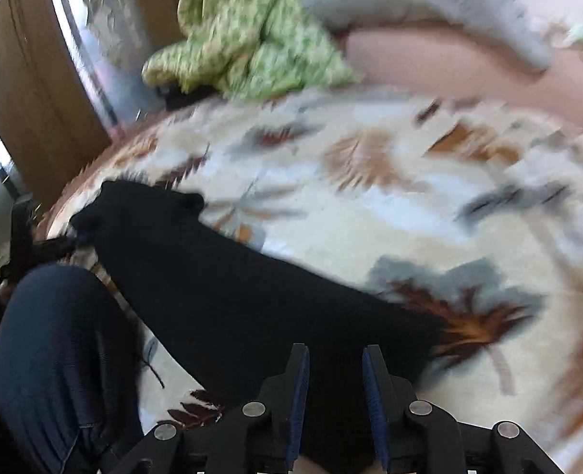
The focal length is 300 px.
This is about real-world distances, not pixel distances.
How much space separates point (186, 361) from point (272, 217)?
0.586ft

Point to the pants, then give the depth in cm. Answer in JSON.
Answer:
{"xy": [238, 301], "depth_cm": 23.2}

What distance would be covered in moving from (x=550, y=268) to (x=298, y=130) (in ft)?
1.347

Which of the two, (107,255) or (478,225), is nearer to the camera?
(478,225)

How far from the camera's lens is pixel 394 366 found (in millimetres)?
165

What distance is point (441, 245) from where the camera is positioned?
0.239 metres

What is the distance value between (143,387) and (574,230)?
1.376ft

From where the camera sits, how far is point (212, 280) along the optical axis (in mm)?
253

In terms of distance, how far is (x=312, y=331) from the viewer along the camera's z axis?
19.6 cm

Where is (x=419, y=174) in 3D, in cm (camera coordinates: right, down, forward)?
(14.6, -7.6, 31.7)

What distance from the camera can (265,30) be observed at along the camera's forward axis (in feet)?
1.932

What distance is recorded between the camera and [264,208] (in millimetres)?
344

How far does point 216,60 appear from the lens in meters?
0.603

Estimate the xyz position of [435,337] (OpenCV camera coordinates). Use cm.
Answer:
(9.8, 6.8, 17.7)

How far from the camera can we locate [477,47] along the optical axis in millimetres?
397

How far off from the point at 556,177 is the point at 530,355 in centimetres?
24.6

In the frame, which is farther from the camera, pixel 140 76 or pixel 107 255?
pixel 140 76

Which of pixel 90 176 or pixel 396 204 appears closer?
pixel 396 204
